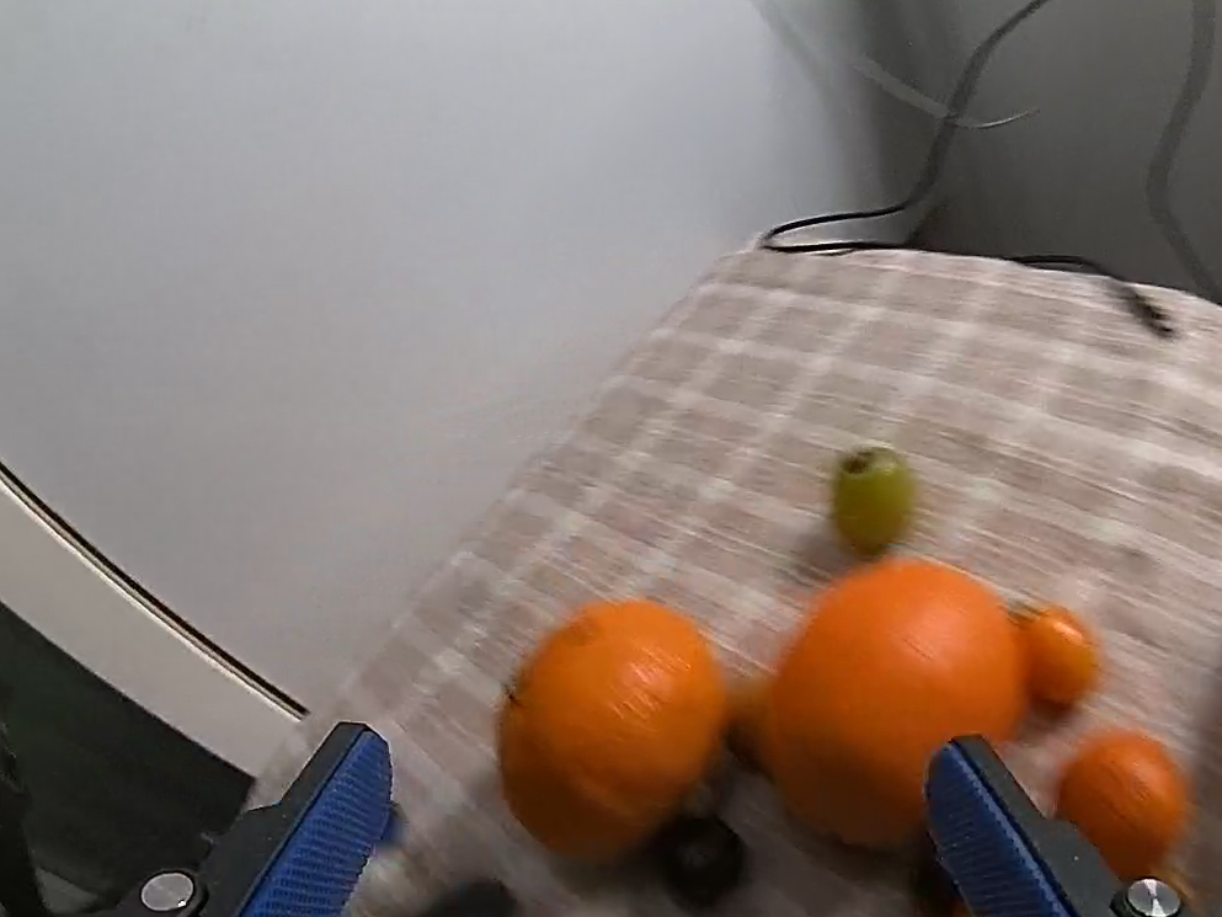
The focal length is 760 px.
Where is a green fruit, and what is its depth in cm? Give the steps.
Pixel: (875, 486)
Endpoints: (832, 501), (913, 501)
Span in pixels = 913 - 832 = 81 px
True span: about 2.9 cm
Depth = focal length * true span / span in pixels = 760 * 2.9 / 81 = 27.2 cm
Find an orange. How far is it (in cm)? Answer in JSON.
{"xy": [615, 720], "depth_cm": 19.8}
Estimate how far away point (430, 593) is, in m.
0.364
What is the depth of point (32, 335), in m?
0.208
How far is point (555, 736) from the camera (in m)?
0.200
